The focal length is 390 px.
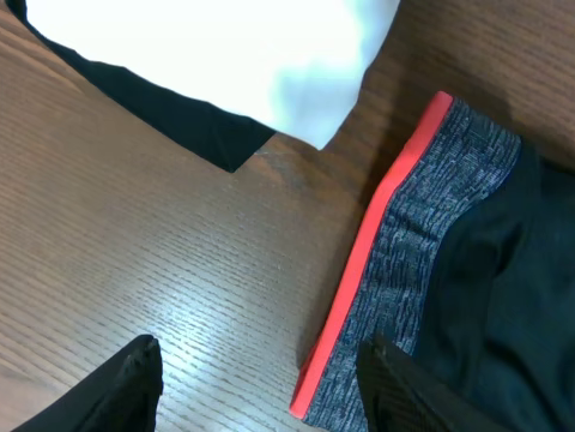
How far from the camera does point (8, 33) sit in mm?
226

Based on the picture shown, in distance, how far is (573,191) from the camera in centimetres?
23.9

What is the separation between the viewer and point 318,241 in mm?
238

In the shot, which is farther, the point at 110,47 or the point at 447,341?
the point at 447,341

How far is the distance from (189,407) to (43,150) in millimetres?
185

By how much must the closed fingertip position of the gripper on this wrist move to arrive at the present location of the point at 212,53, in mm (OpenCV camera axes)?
(-26, -107, 79)

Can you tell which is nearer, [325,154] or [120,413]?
[120,413]

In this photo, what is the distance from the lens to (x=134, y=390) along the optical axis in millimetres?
74

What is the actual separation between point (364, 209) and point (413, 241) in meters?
0.034

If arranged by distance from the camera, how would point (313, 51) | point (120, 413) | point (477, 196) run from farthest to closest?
point (477, 196)
point (313, 51)
point (120, 413)

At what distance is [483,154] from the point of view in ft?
0.703

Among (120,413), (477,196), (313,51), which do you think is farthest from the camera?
(477,196)

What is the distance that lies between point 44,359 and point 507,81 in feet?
1.089

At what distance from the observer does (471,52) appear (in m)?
0.234

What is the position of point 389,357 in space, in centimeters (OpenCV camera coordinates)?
(2.0, 2.8, 7.8)

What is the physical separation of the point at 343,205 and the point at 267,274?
0.202ft

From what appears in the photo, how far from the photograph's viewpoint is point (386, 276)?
23.2cm

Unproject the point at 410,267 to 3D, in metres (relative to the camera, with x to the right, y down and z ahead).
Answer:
(0.071, 0.030, 0.233)

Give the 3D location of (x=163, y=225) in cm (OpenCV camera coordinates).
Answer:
(-7.7, 0.6, 23.5)

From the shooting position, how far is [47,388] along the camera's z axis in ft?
0.783

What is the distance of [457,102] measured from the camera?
20.8cm

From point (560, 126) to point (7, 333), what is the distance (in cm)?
36.3

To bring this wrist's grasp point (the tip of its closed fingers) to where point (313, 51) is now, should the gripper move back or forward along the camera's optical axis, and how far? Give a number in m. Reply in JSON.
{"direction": "forward", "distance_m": 0.075}

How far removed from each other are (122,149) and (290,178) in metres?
0.104

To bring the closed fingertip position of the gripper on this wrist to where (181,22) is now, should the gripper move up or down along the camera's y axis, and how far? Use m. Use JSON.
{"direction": "up", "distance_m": 0.120}

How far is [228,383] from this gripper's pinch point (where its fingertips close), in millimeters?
166

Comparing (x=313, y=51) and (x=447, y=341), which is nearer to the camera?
(x=313, y=51)
